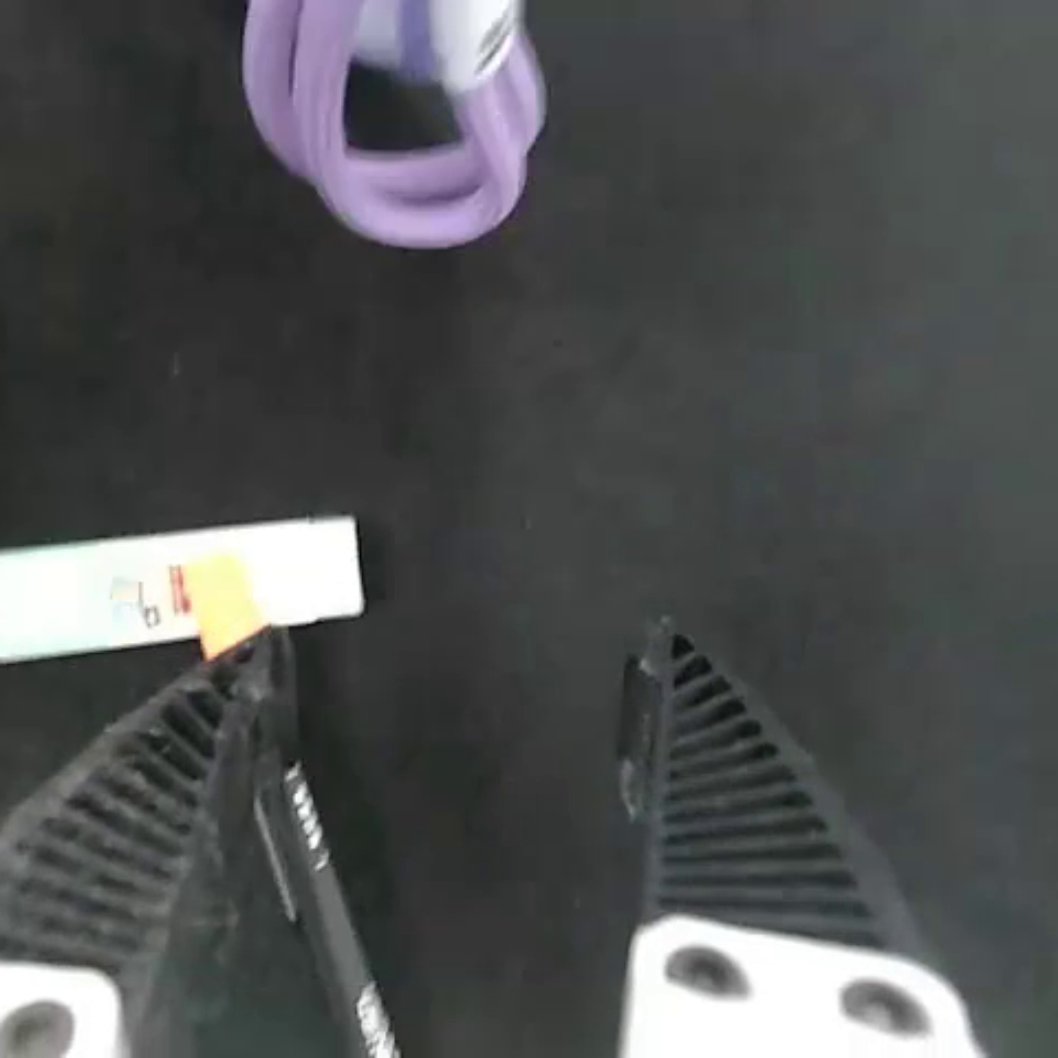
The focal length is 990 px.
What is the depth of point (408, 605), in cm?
18.2
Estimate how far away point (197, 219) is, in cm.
18.3
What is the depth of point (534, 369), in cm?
19.5
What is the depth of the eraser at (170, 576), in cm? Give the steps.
Real size ≈ 1.8 cm
Endpoints: (166, 534), (177, 639)
Size in pixels = sqrt((177 - 166)^2 + (639 - 534)^2) = 106 px
Depth = focal length * real size / size in pixels = 990 * 1.8 / 106 = 16.8 cm
